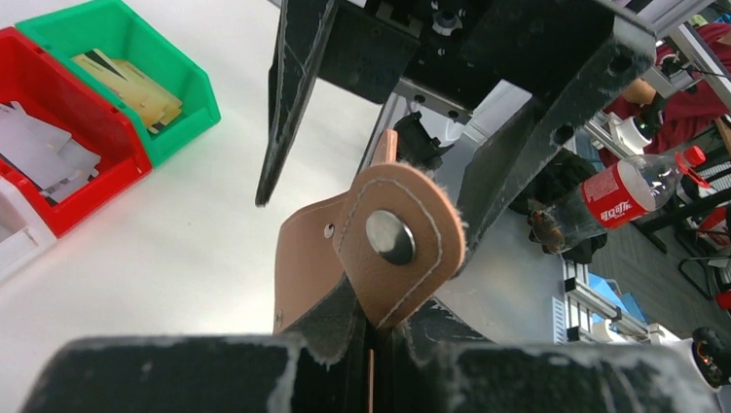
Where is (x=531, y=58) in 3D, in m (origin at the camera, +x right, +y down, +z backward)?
(0.069, -0.061, -0.170)

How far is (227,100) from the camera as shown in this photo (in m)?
0.63

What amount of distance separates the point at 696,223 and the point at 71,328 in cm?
475.3

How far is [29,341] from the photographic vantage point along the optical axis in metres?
0.39

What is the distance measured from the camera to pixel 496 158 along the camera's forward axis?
0.622ft

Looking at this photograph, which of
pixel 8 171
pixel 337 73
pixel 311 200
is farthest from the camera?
pixel 311 200

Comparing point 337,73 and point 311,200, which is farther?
point 311,200

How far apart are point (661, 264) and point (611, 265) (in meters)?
0.82

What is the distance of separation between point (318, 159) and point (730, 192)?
12.717 ft

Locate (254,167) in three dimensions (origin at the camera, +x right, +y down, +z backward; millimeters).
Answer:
(-155, -55, -599)

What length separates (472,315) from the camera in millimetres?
686

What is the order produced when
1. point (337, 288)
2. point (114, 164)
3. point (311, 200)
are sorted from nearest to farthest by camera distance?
point (337, 288)
point (114, 164)
point (311, 200)

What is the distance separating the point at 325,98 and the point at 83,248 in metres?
0.44

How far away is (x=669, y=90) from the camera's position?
911 mm

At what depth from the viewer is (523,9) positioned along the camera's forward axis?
0.503ft

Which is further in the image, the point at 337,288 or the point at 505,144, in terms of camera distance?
the point at 505,144

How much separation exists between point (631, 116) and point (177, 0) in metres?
1.40

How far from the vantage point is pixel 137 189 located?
501 millimetres

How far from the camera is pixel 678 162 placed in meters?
0.66

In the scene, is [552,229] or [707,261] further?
[707,261]

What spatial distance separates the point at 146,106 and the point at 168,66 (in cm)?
5.8

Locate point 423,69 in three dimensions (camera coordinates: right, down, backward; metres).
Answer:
(0.029, -0.068, -0.207)

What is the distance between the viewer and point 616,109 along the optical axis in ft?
4.67
